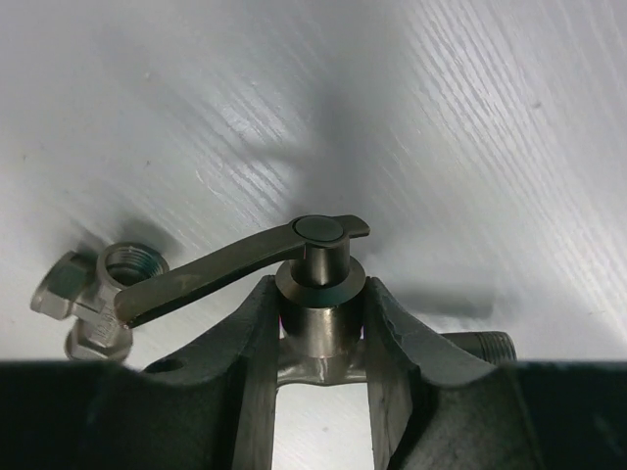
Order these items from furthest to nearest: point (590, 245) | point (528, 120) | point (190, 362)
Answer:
point (590, 245)
point (528, 120)
point (190, 362)

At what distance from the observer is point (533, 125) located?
13.1 centimetres

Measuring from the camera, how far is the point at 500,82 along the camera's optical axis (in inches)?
4.93

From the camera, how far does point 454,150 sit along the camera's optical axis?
0.138 metres

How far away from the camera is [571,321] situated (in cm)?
17.0

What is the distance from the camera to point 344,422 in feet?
0.717

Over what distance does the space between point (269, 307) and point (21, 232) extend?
0.125 metres

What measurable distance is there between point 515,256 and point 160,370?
0.134 m

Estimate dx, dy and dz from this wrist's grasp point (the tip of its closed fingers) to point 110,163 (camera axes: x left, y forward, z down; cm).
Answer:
(7.6, 0.4, -4.3)

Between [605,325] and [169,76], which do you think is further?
[605,325]

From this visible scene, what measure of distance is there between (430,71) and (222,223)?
0.295 feet

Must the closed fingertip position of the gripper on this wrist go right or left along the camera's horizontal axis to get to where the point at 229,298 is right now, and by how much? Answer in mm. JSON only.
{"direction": "left", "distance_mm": 39}

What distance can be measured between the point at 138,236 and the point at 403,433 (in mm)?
132

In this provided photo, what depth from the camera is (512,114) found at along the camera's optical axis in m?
0.130

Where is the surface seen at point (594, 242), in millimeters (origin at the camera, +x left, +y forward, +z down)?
(-102, 150, 3)

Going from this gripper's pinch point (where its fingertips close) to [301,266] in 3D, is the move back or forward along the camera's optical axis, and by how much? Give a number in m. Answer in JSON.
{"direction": "back", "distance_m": 0.022}

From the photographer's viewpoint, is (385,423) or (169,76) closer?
(385,423)

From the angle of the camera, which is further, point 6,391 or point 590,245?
point 590,245

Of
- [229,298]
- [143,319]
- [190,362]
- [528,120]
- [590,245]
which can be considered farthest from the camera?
[229,298]

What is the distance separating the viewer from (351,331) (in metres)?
0.140

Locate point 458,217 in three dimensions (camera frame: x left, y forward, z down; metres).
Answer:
(-0.052, 0.150, -0.006)

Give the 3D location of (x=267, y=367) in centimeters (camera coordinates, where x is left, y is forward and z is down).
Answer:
(1.1, 10.6, 3.3)

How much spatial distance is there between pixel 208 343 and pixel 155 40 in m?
0.095

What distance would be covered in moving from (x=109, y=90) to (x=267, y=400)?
10.9 cm

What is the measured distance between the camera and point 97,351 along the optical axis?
172 millimetres

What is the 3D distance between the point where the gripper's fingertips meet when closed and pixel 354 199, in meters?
0.032

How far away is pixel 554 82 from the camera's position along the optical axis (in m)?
0.124
